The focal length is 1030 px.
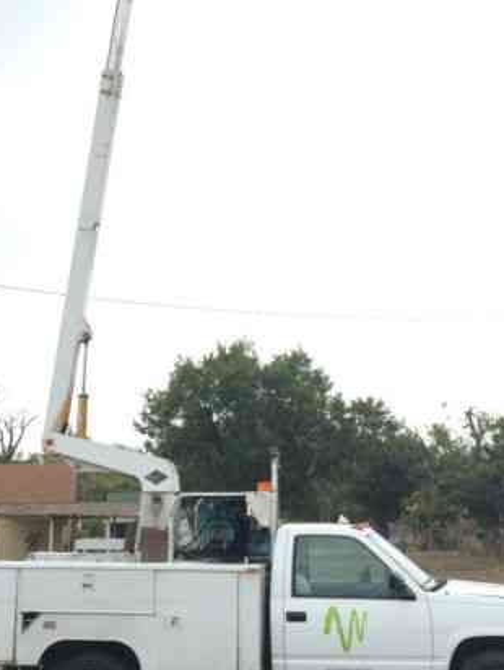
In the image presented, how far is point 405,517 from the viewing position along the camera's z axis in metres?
49.1

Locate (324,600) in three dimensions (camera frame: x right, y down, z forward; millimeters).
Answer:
(603, 2221, 8834)

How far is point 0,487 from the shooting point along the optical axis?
40058mm

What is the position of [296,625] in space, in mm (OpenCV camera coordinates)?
(369, 2410, 8784)

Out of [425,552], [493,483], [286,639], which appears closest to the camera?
[286,639]

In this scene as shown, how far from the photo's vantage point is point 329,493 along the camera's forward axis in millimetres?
48168

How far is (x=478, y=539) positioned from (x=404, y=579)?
151 feet

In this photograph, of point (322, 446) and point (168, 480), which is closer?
point (168, 480)

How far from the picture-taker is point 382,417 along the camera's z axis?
50.1m

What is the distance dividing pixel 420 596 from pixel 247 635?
58.1 inches

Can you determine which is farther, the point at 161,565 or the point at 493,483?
the point at 493,483

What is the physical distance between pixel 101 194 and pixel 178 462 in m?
36.3

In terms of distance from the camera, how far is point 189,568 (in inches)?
349

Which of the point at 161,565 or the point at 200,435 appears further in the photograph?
the point at 200,435

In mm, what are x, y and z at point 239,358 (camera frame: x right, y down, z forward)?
(-563, 1062, 47236)

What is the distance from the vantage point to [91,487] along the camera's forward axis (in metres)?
47.1

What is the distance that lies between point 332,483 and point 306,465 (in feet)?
5.67

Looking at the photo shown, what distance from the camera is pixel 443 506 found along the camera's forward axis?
148ft

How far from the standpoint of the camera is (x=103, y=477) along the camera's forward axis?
47839 millimetres

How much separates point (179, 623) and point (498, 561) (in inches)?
1324

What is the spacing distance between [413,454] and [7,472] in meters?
19.7

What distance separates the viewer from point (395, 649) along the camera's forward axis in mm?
8696

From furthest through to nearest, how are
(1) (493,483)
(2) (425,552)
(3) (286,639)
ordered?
(2) (425,552) → (1) (493,483) → (3) (286,639)
